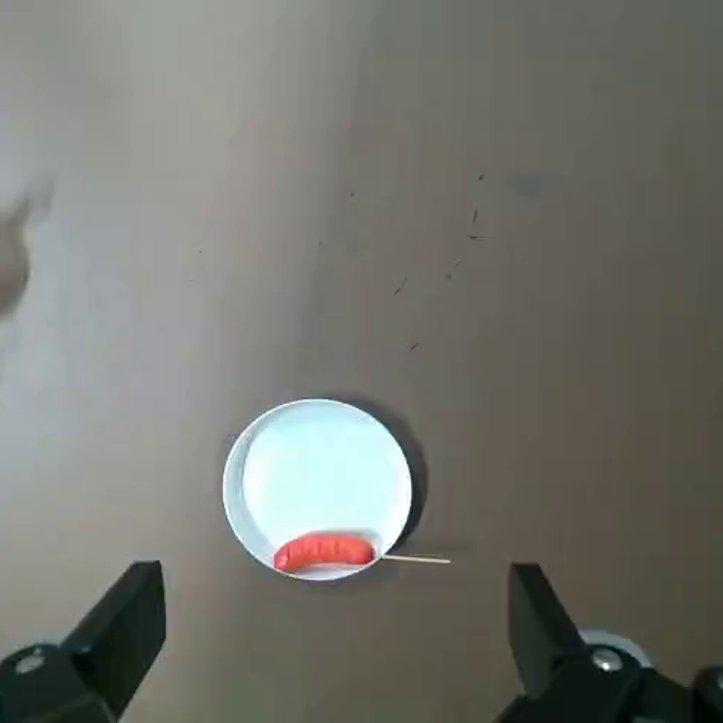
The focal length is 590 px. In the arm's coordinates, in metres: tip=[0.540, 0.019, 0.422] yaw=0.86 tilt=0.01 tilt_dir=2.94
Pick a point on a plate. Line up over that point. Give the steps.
Plate: pixel (315, 466)
Spot straight below the gripper: (367, 373)
Offset right in the image ≈ -0.052 m
Offset up in the image ≈ -0.093 m
Image right, in the arm's axes = (cos(yaw), sin(yaw)) = (cos(0.86), sin(0.86)) = (0.652, 0.758)
Image up, in the arm's axes = (-sin(yaw), cos(yaw)) = (-0.758, 0.652)
Move = offset right × image right + offset up × image up = -0.052 × (0.652, 0.758) + (-0.093) × (-0.758, 0.652) = (0.037, -0.100) m
Target = tip + move = (0.540, 0.019) + (0.037, -0.100) = (0.577, -0.081) m
Length of the move = √(0.037² + (-0.100)²) = 0.107 m
Lined up before moving (within 0.02 m)? 0.107 ≥ 0.02, so no
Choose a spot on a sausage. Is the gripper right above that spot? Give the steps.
Sausage: pixel (318, 549)
Spot straight below the gripper: (367, 373)
Offset right in the image ≈ -0.049 m
Offset up in the image ≈ -0.169 m
Image right, in the arm's axes = (cos(yaw), sin(yaw)) = (cos(0.86), sin(0.86)) = (0.652, 0.758)
Image up, in the arm's axes = (-sin(yaw), cos(yaw)) = (-0.758, 0.652)
Move = offset right × image right + offset up × image up = -0.049 × (0.652, 0.758) + (-0.169) × (-0.758, 0.652) = (0.096, -0.147) m
Target = tip + move = (0.540, 0.019) + (0.096, -0.147) = (0.636, -0.128) m
Length of the move = √(0.096² + (-0.147)²) = 0.176 m
Lined up (within 0.02 m)? 0.176 ≥ 0.02, so no
